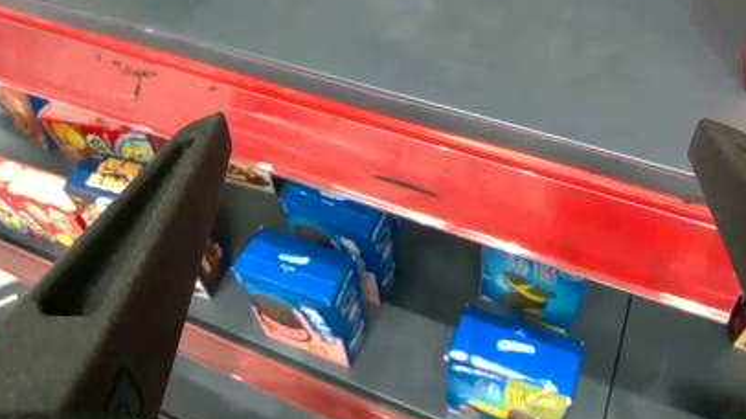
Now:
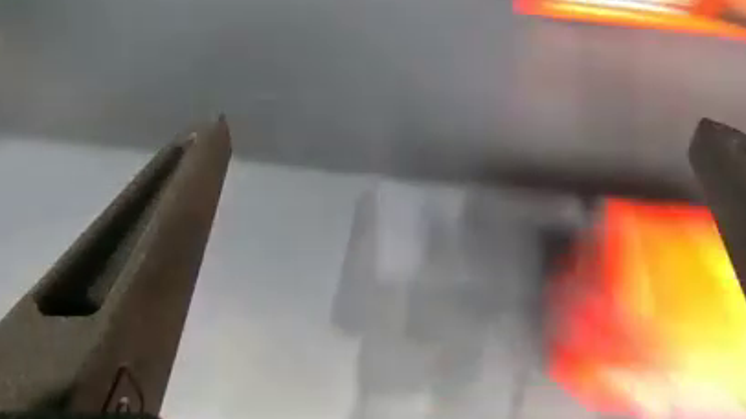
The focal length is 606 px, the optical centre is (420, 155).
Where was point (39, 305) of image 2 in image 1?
on the gripper
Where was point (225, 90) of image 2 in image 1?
out of view
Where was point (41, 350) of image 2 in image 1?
on the gripper
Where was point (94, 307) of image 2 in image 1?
on the gripper
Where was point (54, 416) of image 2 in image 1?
on the gripper
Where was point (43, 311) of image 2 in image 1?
on the gripper
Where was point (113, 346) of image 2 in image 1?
on the gripper
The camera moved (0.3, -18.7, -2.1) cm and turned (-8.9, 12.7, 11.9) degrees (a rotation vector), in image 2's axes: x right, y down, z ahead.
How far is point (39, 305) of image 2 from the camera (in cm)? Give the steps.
Match in image 1: it moves with the camera, so can't triangulate
Estimated depth ≈ 7.5 cm
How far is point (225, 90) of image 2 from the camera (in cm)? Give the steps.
Match in image 1: out of view, so can't triangulate
Estimated depth ≈ 33.4 cm
